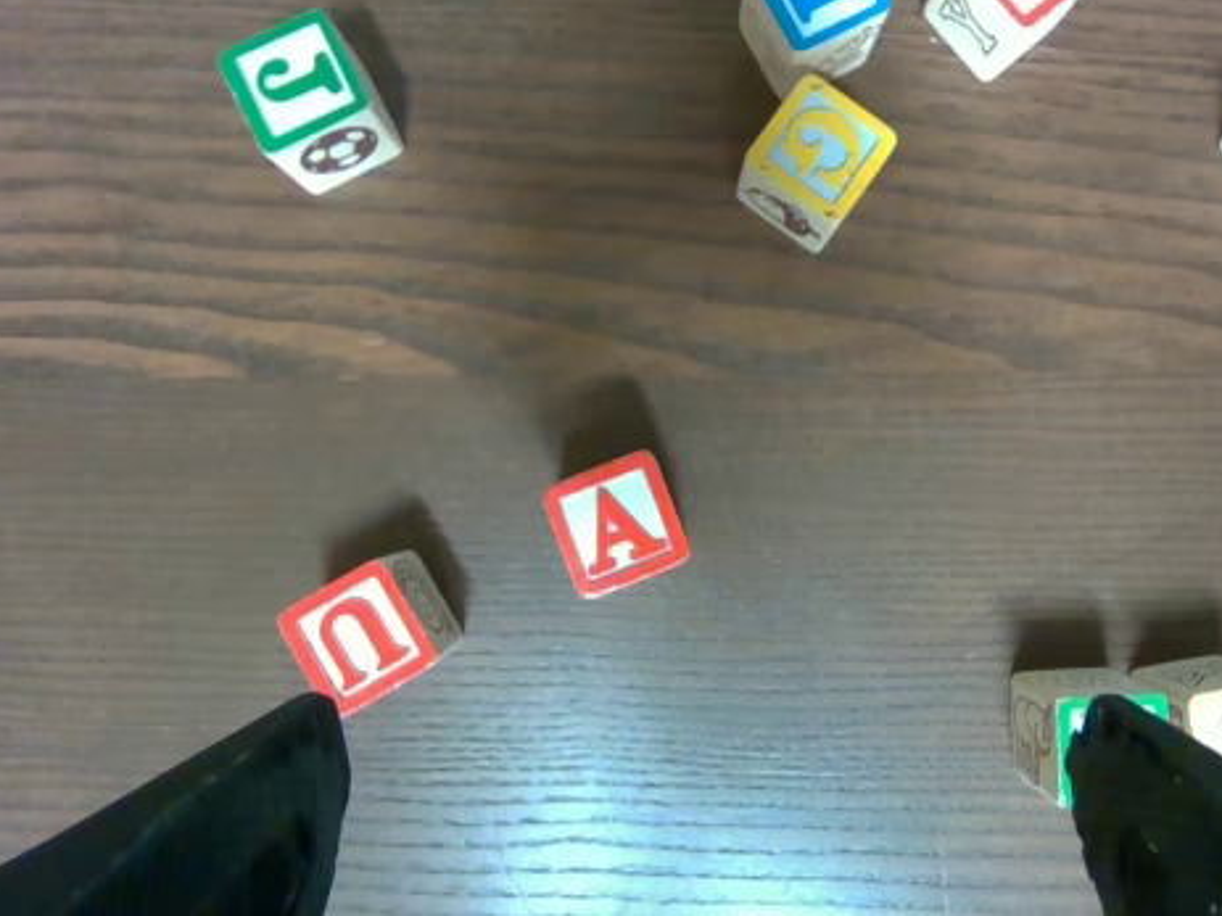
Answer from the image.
**On the image's horizontal axis, does the cube at [822, 149] fall left or right of the block at [302, 85]?**
right

**Is the cube at [822, 149] wider than 5.6 centimeters in width? Answer yes or no.**
no

**Does the block at [302, 85] exceed the width that fits between gripper fingers opened to 1.7 centimeters? Answer yes or no.**
yes

